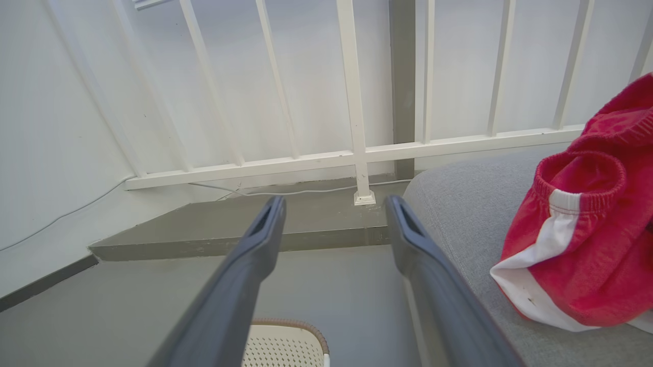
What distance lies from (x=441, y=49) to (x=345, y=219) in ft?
2.063

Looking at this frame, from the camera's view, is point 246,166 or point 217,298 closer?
point 217,298

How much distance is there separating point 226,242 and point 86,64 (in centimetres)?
67.1

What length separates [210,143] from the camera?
1022mm

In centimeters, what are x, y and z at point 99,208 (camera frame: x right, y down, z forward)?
(-79.3, 8.9, 84.4)

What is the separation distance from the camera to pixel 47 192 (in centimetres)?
73.1

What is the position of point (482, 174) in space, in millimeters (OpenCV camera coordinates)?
(248, -14, 392)

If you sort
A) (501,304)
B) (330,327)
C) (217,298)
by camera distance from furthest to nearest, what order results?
(330,327) > (501,304) > (217,298)

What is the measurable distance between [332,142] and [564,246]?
86.0cm

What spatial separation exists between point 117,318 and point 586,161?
3.305 ft

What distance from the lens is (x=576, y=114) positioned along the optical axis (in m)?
0.724

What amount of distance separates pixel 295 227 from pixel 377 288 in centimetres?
30.4

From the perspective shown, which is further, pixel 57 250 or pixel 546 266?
pixel 57 250

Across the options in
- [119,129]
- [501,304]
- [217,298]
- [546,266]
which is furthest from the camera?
[119,129]

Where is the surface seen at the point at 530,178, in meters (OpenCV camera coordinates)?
(0.293, -0.008, 0.350)

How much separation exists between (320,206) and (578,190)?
28.01 inches

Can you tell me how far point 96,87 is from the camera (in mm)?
723

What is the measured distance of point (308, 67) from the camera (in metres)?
0.870

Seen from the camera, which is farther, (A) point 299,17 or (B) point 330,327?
(A) point 299,17

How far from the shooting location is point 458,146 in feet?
2.366

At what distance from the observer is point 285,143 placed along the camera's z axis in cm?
101.3

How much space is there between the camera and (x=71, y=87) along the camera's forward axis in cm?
69.7

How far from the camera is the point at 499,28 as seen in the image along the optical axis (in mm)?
740
